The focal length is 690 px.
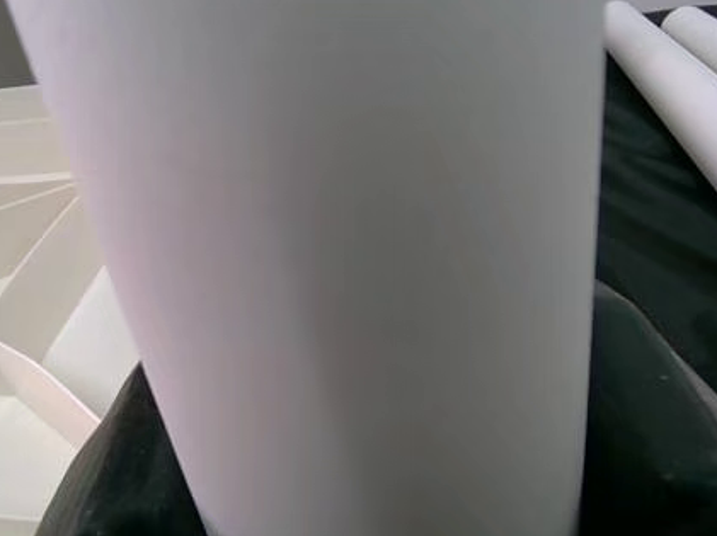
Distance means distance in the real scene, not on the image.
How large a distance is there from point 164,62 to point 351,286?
0.02 meters

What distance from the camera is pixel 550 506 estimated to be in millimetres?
58

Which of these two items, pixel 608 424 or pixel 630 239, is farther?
pixel 630 239

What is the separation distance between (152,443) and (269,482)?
14 millimetres

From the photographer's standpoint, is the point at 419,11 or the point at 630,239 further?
the point at 630,239

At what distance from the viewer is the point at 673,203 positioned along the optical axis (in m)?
0.32

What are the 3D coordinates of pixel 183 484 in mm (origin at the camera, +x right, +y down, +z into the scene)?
(-15, 19, 60)

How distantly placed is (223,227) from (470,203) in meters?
0.02

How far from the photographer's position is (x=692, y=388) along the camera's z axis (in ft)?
0.21

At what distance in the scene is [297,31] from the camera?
0.146 feet

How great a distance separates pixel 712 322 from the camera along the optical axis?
258 millimetres

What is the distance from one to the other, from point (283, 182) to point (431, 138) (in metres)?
0.01

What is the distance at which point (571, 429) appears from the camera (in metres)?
0.06

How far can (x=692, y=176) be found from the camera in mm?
329

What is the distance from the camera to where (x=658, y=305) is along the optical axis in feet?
0.89

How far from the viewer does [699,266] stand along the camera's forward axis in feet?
0.93

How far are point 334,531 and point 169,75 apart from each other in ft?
0.12

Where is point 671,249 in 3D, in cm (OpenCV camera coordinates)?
(12.9, -0.8, 29.4)

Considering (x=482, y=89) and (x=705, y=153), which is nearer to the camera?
(x=482, y=89)

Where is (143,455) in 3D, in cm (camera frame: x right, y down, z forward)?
(-1.9, 1.7, 6.1)

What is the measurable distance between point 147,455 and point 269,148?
0.03 metres
